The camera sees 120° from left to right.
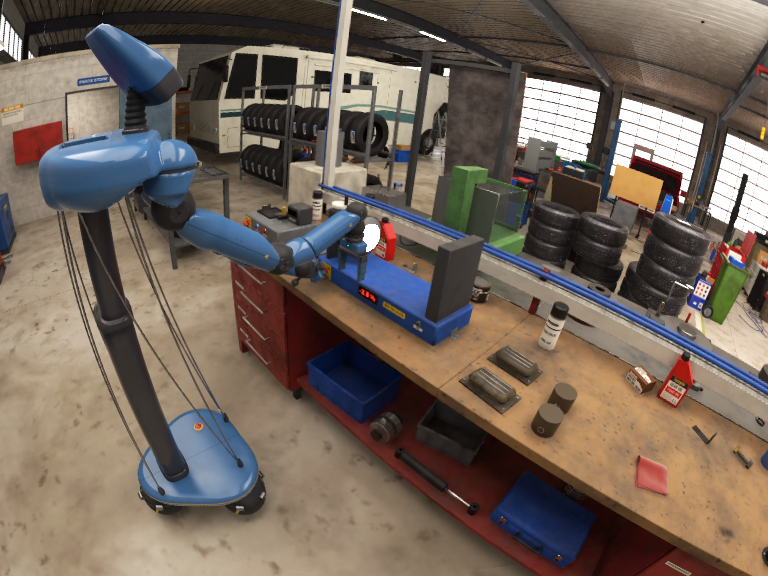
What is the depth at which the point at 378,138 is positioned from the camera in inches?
182.80

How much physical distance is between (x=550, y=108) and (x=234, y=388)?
20.220 metres

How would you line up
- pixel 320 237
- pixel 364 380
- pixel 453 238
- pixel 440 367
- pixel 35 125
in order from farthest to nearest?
pixel 35 125 → pixel 364 380 → pixel 453 238 → pixel 440 367 → pixel 320 237

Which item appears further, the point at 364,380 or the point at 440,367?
the point at 364,380

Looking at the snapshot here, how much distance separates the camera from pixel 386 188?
2517 millimetres

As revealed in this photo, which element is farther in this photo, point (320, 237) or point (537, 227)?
point (537, 227)

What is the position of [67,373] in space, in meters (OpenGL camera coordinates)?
(-2.237, -0.604, -1.856)

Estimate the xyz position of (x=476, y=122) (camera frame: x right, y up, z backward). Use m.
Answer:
(1.106, 1.979, -3.978)

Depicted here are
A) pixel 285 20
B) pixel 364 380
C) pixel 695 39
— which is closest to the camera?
pixel 364 380

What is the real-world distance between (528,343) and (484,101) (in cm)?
343.9

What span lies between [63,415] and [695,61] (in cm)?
1388.6

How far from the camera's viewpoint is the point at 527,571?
124.9 cm

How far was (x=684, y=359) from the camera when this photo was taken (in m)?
0.995

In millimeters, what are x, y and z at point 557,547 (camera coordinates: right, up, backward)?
(687, -1028, -1080)

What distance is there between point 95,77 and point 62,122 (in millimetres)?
931

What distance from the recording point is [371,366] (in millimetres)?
2017

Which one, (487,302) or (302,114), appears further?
(302,114)

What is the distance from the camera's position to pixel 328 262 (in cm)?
157.4

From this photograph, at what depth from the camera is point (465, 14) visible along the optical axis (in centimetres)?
955.4

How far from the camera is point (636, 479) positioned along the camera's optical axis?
77.3 centimetres

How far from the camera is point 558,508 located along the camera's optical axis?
1246 millimetres

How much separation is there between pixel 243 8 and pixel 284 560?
15.390 meters

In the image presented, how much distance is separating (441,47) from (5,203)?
1926.4 cm
